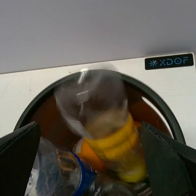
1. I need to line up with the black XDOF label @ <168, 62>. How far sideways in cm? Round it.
right by 17
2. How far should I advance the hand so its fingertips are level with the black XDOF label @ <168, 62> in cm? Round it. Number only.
29
